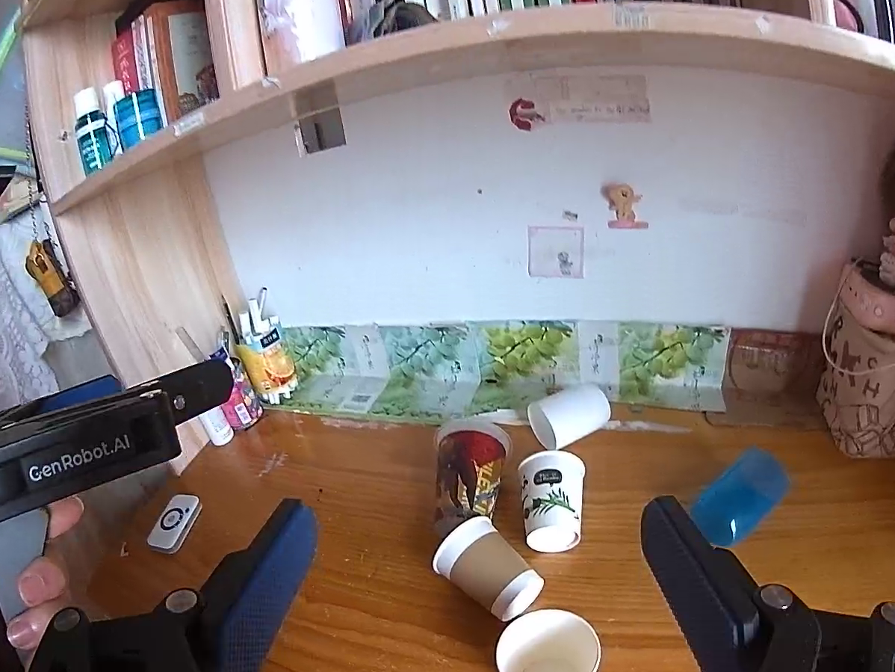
Prompt: In a mirror-image copy of this picture, where would the blue cup seen at (741, 497) be relative to the white panda cup seen at (550, 477): left or right?
A) right
B) left
Response: B)

Prompt: Which border of the image, right or left, is nearer to the blue cup seen at (741, 497)?
A) right
B) left
Response: A)

